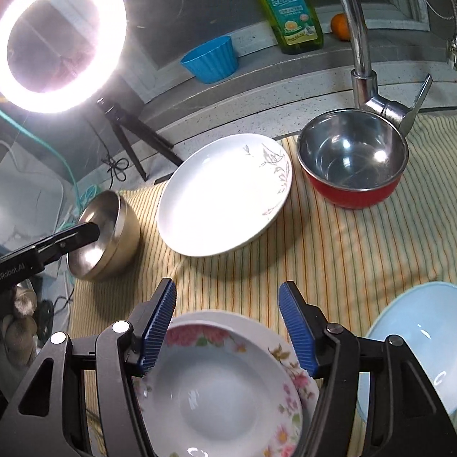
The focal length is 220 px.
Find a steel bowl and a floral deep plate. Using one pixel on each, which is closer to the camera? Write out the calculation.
Steel bowl: pixel (353, 156), depth ~ 19.4 cm
Floral deep plate: pixel (227, 192), depth ~ 28.1 cm
Compare the depths: 19.4 < 28.1
Answer: steel bowl
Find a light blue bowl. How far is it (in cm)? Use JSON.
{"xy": [211, 61], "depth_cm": 30.7}
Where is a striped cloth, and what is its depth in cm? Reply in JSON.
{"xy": [351, 264], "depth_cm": 17.4}
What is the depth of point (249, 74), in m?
0.321
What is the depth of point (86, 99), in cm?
26.2
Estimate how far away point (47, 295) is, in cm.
49.9
